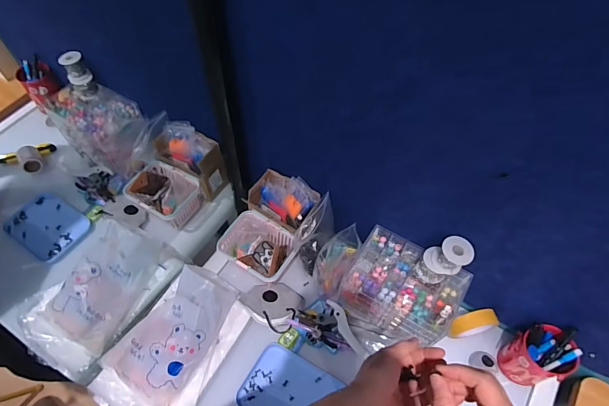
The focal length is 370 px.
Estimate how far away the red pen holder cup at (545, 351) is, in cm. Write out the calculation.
Opposite edges: (497, 354), (583, 354)
Physical span ≈ 16.7 cm
Span in pixels = 583 − 497 = 86 px
Distance = focal length × physical span / span in pixels = 370 × 16.7 / 86 = 71.8 cm
